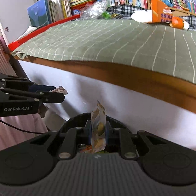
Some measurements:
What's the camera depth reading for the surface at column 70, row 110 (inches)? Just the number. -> 23.4
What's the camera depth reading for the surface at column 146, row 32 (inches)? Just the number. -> 9.0
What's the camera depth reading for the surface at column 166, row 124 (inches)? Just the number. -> 9.1
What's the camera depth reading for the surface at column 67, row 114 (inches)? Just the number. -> 26.7
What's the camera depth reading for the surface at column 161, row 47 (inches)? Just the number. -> 6.2
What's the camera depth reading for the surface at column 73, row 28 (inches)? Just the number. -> 14.9
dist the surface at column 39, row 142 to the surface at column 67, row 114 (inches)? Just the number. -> 24.8
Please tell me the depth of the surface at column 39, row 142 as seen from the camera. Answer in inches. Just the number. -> 2.7
